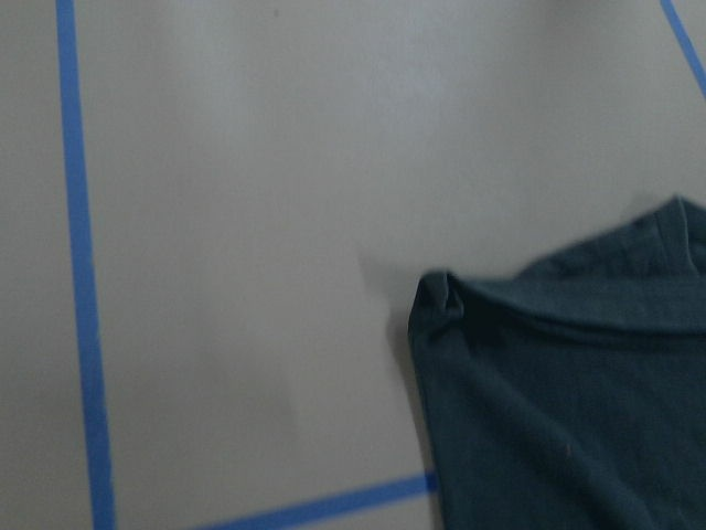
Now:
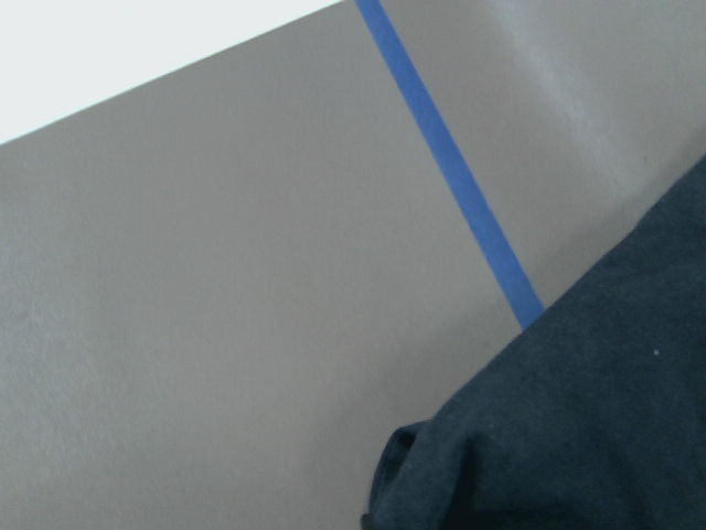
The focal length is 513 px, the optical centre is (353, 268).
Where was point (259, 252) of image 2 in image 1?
out of view
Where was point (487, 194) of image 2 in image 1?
[77, 20]
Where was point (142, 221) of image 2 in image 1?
out of view
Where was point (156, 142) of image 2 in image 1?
out of view
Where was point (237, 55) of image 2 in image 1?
out of view
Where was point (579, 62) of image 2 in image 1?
out of view
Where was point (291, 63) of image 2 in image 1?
out of view
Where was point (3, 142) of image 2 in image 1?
out of view
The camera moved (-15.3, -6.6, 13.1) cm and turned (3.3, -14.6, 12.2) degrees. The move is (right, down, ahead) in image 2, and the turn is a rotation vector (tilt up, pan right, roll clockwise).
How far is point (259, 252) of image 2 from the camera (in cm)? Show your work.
Same point in image 1: out of view, so can't triangulate
Estimated depth: about 20.5 cm
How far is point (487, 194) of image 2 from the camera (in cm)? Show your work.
Same point in image 1: (77, 20)
Lens distortion: small
Without the rotation = (77, 20) rotated by (-3.3, 14.6, -12.2) degrees = (195, 121)
Disparity in x = 195 - 487 = -292 px
Pixels from centre = 195 - 353 = -158 px
Depth = (focal length * move right - pixels from centre * move ahead) / disparity = (513 * (-15.3) - (-158) * 13.1) / (-292) = (-7848.9 - (-2069.8)) / (-292) = -5779.1 / (-292) = 19.8 cm
